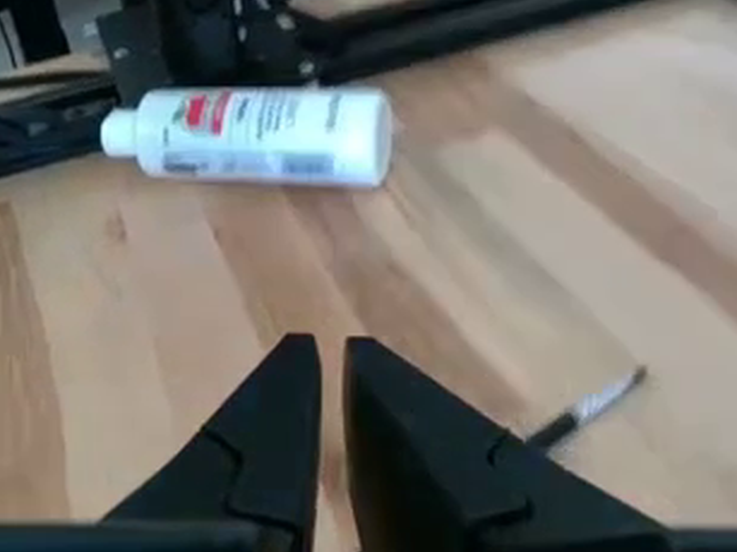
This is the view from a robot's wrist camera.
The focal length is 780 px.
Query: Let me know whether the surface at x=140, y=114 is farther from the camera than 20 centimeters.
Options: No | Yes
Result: Yes
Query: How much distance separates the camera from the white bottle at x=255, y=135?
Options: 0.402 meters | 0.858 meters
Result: 0.402 meters
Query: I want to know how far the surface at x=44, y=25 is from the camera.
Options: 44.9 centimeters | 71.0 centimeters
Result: 71.0 centimeters
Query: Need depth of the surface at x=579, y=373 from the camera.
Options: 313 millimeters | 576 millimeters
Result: 313 millimeters
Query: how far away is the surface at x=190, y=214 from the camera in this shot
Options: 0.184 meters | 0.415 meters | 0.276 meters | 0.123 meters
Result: 0.415 meters
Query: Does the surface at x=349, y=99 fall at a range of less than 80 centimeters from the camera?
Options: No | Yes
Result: Yes
